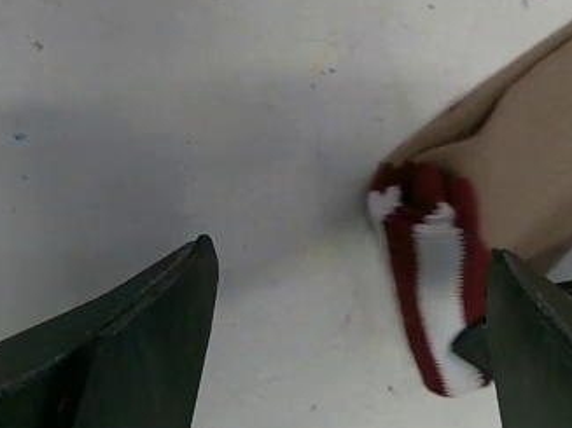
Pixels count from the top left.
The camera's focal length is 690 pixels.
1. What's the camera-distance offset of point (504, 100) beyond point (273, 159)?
0.028 meters behind.
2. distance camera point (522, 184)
Roughly 0.210 meters from the viewpoint.
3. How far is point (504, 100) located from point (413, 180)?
Close to 0.041 meters.
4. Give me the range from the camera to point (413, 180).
Point (413, 180) sits about 0.177 meters away.
